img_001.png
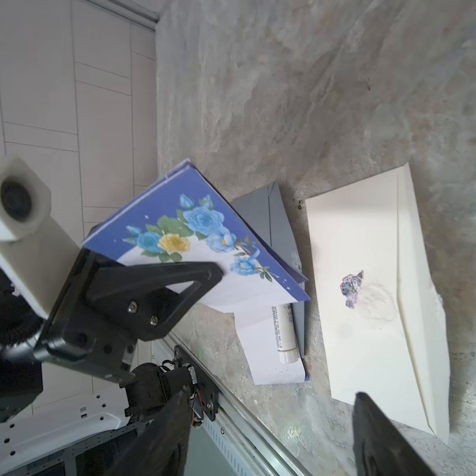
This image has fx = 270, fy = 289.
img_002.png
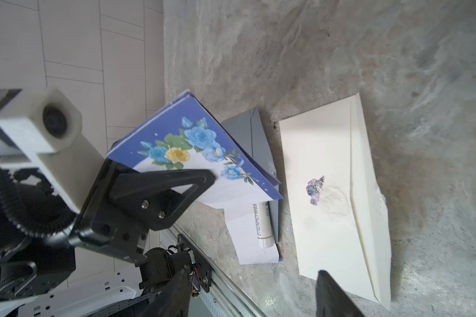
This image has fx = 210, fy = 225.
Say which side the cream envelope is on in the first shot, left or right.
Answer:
Right
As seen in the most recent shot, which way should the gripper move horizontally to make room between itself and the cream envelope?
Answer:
Left
